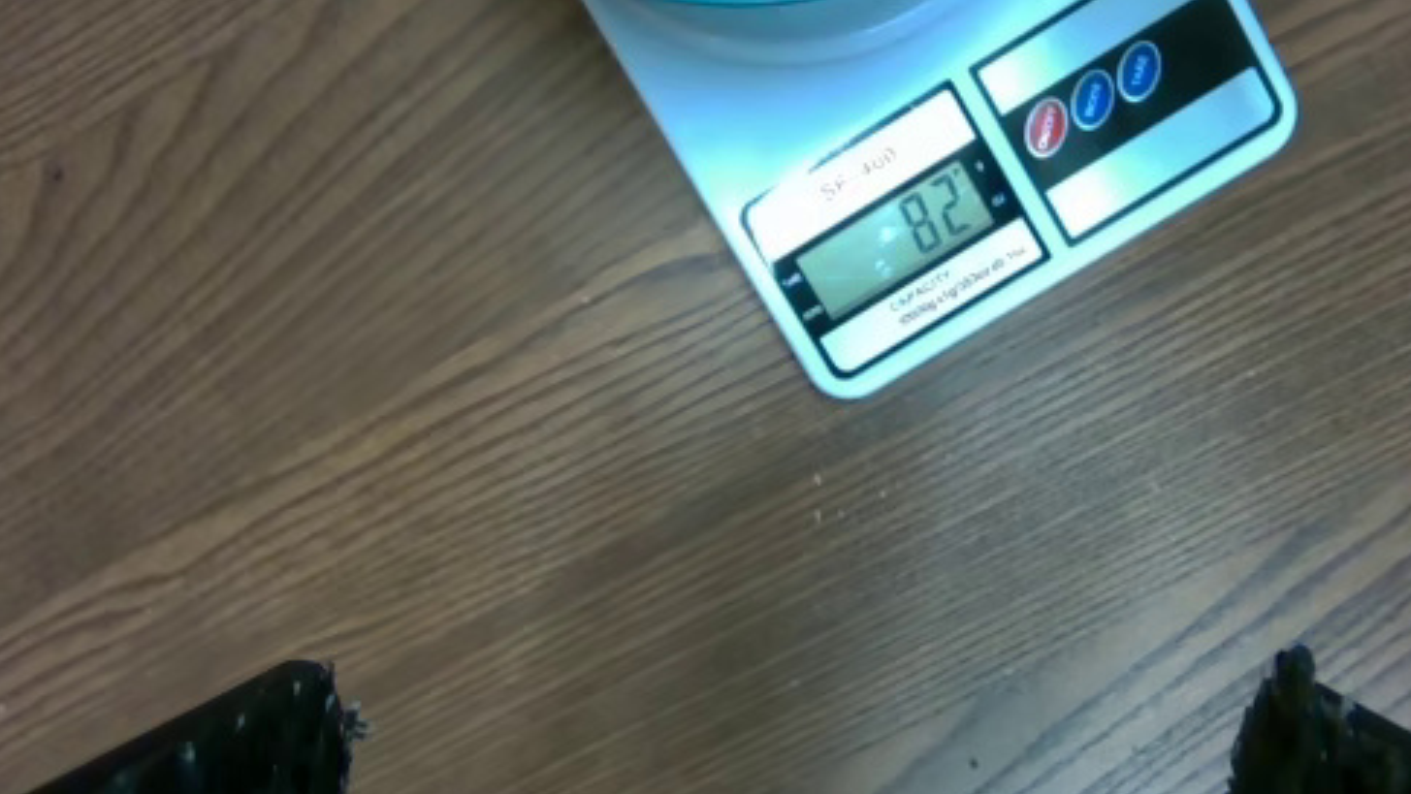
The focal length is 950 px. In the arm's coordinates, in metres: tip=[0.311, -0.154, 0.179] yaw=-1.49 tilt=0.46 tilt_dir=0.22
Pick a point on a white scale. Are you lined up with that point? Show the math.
White scale: pixel (935, 149)
Where the gripper would land: (846, 495)
Offset right in the picture ≈ 0.024 m
Offset up in the picture ≈ 0.096 m
Picture right, in the arm's axes = (cos(yaw), sin(yaw)) = (cos(-1.49), sin(-1.49)) = (0.081, -0.997)
Picture up, in the arm's axes = (-sin(yaw), cos(yaw)) = (0.997, 0.081)
Move = offset right * picture right + offset up * picture up = 0.024 * (0.081, -0.997) + 0.096 * (0.997, 0.081) = (0.098, -0.016) m
Target = tip + move = (0.311, -0.154) + (0.098, -0.016) = (0.409, -0.170) m
Length of the move = sqrt(0.098^2 + (-0.016)^2) = 0.099 m
Lined up (within 0.02 m)? 0.099 >= 0.02, so no
